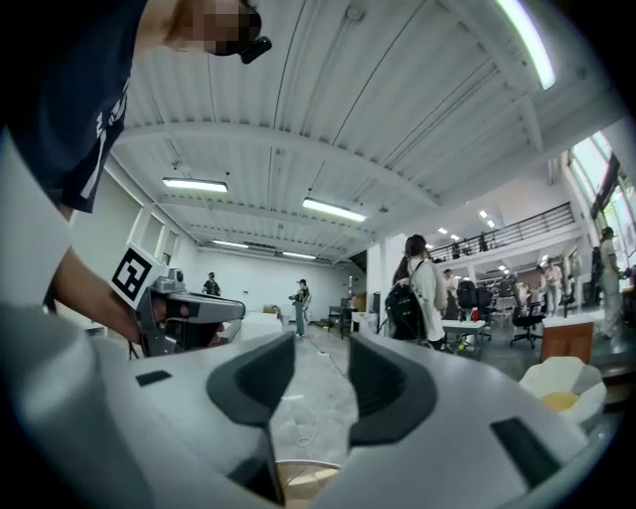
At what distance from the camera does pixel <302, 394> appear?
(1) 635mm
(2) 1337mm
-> 2
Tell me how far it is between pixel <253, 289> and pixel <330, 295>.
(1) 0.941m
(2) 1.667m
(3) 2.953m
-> 3
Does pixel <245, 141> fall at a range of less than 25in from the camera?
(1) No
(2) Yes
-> 1
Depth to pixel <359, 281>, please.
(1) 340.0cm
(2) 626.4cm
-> 2
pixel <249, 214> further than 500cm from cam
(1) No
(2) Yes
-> 1
